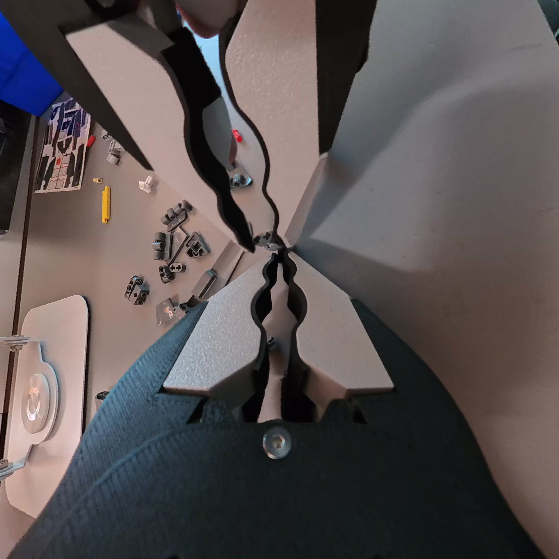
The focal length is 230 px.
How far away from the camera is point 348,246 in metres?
0.14

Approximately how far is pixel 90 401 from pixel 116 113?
0.27 m

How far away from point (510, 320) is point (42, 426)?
409 millimetres

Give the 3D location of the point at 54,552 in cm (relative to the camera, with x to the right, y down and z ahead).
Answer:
(-3.5, 4.3, 3.7)

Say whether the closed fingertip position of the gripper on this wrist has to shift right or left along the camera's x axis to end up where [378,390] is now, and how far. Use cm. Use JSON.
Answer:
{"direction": "right", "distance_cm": 2.6}

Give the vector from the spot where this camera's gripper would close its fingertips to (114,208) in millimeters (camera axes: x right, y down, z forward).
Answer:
(-184, -63, 110)

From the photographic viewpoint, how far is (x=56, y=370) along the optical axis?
0.27m

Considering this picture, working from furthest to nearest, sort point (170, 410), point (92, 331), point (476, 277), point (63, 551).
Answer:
point (92, 331)
point (476, 277)
point (170, 410)
point (63, 551)

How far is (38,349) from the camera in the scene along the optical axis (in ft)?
0.93

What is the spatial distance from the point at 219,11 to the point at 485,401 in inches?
6.99

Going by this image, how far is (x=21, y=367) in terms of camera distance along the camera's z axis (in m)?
0.30

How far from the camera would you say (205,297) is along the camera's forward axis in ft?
0.59

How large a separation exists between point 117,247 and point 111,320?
0.08 meters

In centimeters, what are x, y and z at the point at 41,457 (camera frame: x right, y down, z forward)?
(-25.9, 19.4, 25.5)

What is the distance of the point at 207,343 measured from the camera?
0.08 metres

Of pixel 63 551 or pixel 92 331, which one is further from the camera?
pixel 92 331

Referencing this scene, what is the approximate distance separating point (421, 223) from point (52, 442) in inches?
15.59

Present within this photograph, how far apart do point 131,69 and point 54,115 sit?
1.584 ft

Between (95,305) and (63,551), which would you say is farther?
(95,305)

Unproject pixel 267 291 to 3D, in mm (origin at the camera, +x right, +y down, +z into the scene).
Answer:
(-5, 5, 103)

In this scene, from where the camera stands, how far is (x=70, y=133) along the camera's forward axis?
1.102 feet

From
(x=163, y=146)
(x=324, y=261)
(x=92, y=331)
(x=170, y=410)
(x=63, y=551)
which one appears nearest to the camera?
(x=63, y=551)

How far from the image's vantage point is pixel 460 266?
112 mm

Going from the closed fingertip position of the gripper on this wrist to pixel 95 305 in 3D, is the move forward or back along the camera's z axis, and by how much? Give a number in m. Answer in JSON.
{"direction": "forward", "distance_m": 0.102}

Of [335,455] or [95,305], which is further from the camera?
[95,305]

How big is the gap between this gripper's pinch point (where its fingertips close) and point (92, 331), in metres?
0.23

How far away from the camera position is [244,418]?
0.15 metres
